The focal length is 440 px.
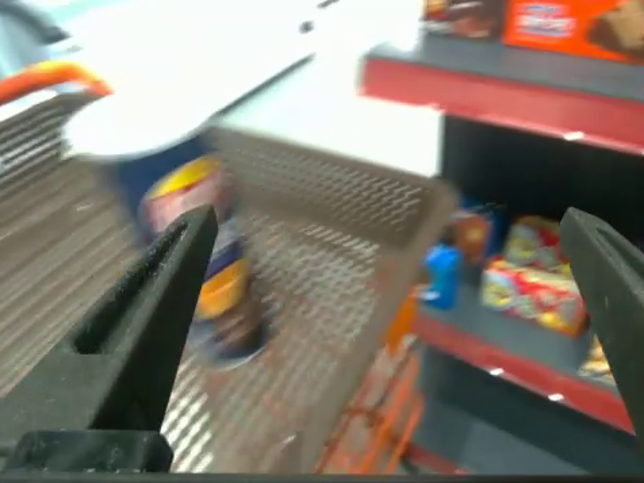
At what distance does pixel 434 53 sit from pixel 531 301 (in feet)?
1.307

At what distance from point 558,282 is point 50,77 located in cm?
72.0

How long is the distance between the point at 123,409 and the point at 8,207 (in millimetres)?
577

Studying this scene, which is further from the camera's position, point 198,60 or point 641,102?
point 198,60

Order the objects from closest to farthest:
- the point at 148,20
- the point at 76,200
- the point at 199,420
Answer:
the point at 199,420 → the point at 76,200 → the point at 148,20

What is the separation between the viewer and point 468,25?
0.489 m

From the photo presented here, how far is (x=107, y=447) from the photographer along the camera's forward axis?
0.067 metres

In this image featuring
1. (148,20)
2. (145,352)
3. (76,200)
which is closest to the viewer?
(145,352)

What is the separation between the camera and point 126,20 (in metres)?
1.548

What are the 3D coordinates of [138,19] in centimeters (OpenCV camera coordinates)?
(-62.3, -76.0, 158.1)

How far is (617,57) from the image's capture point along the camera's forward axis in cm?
42.6

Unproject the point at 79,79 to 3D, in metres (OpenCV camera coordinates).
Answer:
(-0.305, -0.205, 0.588)

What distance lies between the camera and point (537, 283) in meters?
0.632

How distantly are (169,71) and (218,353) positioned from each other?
1625 mm

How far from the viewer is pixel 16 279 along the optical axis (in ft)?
1.539

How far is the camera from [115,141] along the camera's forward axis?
0.228m

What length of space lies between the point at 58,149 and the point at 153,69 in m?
1.242

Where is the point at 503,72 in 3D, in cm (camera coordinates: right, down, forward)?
(18.5, -17.2, 44.3)

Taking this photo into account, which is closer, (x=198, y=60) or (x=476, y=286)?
(x=476, y=286)

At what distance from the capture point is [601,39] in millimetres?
425

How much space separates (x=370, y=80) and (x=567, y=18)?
0.677 feet

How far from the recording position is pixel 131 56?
1588 millimetres

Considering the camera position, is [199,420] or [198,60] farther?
[198,60]
